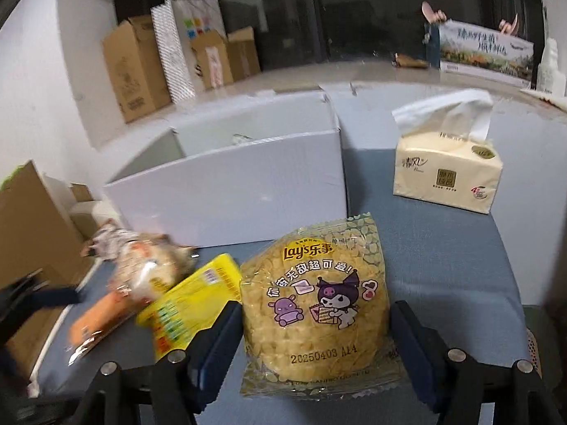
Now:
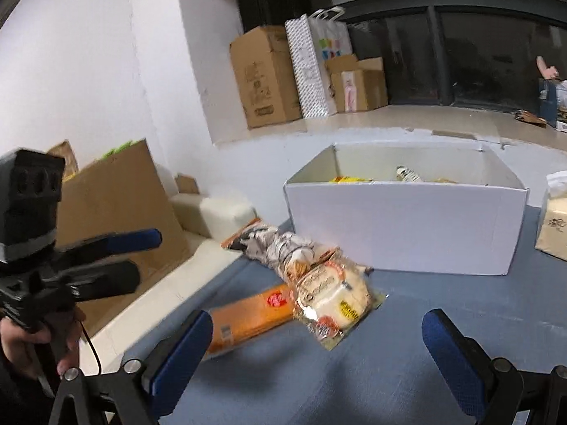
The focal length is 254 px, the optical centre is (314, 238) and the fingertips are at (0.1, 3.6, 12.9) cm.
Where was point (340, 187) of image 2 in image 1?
[156, 172]
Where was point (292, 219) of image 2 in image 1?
[124, 215]
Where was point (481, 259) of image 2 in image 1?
[306, 216]
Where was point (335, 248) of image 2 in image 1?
[161, 234]
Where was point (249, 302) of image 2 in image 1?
[103, 301]
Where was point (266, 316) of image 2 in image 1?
[113, 311]
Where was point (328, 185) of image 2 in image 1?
[145, 173]
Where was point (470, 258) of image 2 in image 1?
[292, 217]
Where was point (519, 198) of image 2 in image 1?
[328, 141]
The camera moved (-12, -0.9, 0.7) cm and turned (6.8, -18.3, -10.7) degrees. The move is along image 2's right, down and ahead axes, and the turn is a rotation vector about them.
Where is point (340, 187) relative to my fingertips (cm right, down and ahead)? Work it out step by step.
Match in image 1: (156, 172)
Lens distortion: too large to triangulate
Depth: about 27.0 cm
Right of the camera = (x - centre x) * depth / focal length = (340 - 314) * 27.0 / 254 = 2.8 cm
Down from the camera = (y - centre y) * depth / focal length = (187 - 238) * 27.0 / 254 = -5.4 cm
From the fingertips = (right, down, depth) - fingertips = (2.8, -5.4, 27.0) - (0.1, 3.6, 12.9) = (2.7, -9.0, 14.1) cm
If I closed now, would that point be between the fingertips? no
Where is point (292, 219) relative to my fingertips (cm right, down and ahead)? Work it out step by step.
Match in image 1: (124, 215)
Lens distortion: too large to triangulate
Depth: about 32.0 cm
Right of the camera = (x - centre x) * depth / focal length = (292 - 314) * 32.0 / 254 = -2.8 cm
Down from the camera = (y - centre y) * depth / focal length = (219 - 238) * 32.0 / 254 = -2.4 cm
From the fingertips = (right, down, depth) - fingertips = (-2.8, -2.4, 32.0) - (0.1, 3.6, 12.9) = (-2.9, -6.0, 19.1) cm
If I closed now, would that point be between the fingertips? no
